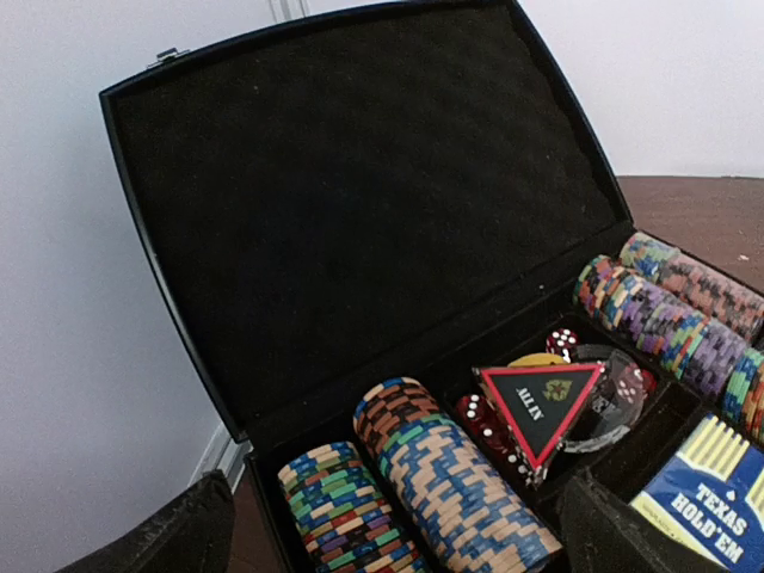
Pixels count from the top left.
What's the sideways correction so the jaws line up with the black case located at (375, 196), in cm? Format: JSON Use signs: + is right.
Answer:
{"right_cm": -1.3}
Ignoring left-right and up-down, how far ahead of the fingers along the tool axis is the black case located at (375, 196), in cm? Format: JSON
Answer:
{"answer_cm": 15.5}
